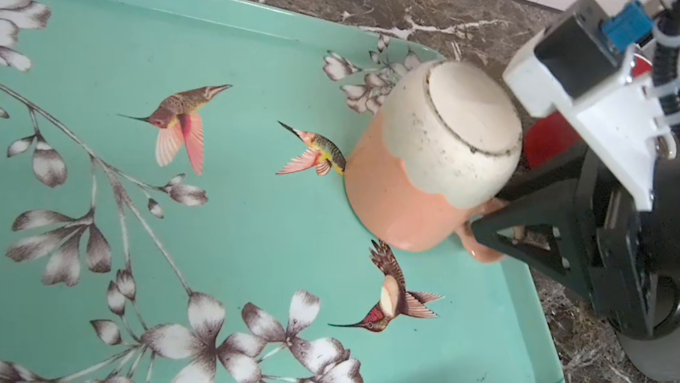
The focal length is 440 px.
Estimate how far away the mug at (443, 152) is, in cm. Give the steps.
Real span ≈ 12.0 cm
Edges: (384, 241), (492, 79)
Span in the image = √((492 − 384)² + (241 − 79)²) = 195 px
Distance = focal length × real span / span in the image = 440 × 12.0 / 195 = 27.1 cm
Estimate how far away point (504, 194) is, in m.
0.30
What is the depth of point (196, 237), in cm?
24.2
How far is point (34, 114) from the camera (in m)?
0.23
